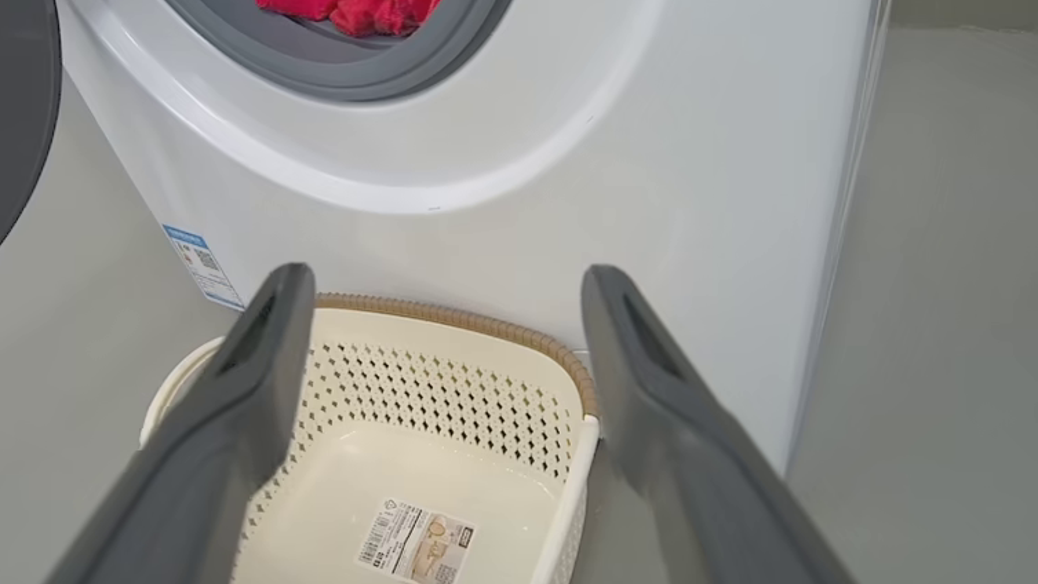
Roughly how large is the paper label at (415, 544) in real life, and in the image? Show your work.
Actual size: about 8.1 cm
Edges: (371, 528), (463, 562)
Apparent size = sqrt((463 - 371)^2 + (562 - 528)^2) = 98 px
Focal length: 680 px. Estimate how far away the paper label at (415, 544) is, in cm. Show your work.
Distance from the camera = focal length * actual size / apparent size = 680 * 8.1 / 98 = 56.2 cm
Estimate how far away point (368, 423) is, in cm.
63.1
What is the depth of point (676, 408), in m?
0.077
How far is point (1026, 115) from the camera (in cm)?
76.8
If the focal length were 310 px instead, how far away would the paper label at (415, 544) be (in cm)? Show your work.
Distance from the camera = focal length * actual size / apparent size = 310 * 8.1 / 98 = 25.6 cm
